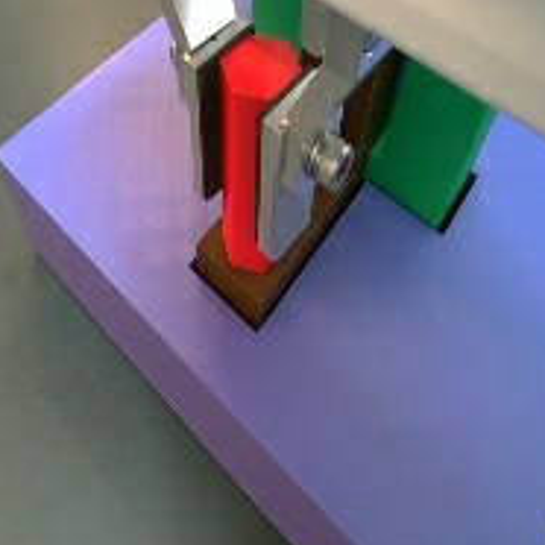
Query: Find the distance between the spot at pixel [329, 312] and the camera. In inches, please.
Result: 6.6
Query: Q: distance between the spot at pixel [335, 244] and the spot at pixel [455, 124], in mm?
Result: 51
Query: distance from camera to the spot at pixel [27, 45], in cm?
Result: 30.8
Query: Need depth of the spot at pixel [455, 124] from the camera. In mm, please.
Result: 164
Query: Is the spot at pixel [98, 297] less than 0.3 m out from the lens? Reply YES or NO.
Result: YES
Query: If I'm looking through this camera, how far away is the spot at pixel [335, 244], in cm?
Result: 18.2
